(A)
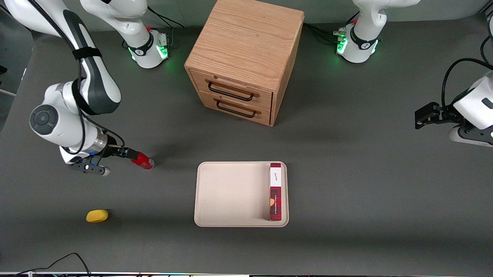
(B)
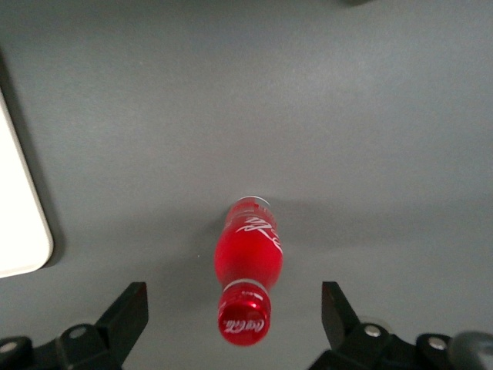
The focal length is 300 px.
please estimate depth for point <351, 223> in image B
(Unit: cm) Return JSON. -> {"value_cm": 31.6}
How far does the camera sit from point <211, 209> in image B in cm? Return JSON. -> {"value_cm": 31.5}
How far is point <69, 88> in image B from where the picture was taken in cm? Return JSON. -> {"value_cm": 29.7}
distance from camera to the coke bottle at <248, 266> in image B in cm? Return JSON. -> {"value_cm": 18.6}
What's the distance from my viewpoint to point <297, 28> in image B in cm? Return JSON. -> {"value_cm": 28.6}
